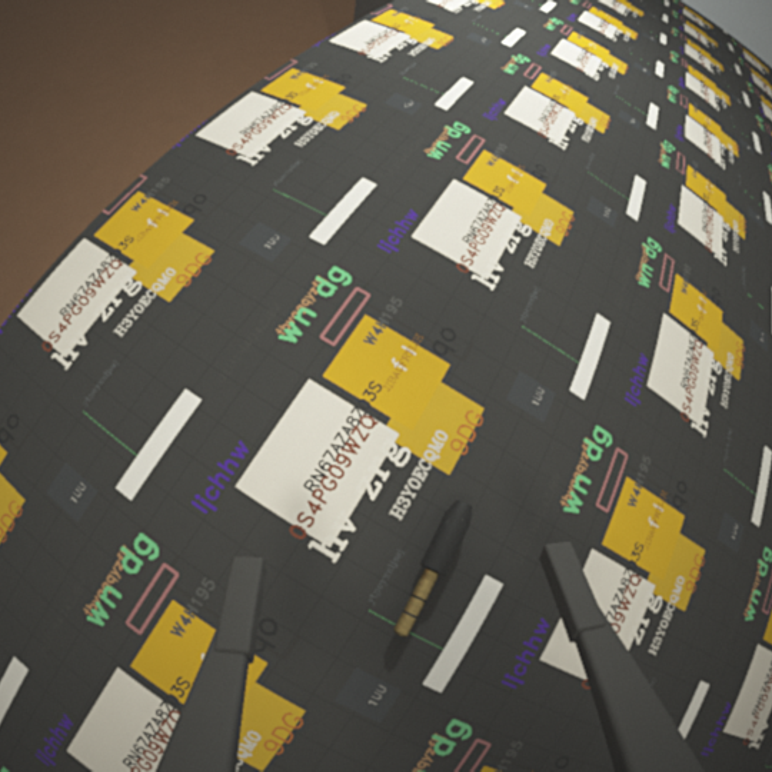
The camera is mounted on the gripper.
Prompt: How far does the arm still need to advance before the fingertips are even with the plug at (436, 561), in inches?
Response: roughly 1.2 inches

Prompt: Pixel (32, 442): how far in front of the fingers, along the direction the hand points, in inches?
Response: roughly 2.5 inches

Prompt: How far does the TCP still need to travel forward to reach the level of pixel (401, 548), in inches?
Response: roughly 1.7 inches

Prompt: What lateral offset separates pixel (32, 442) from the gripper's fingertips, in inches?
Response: left 6.6 inches

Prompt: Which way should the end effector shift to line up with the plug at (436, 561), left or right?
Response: right

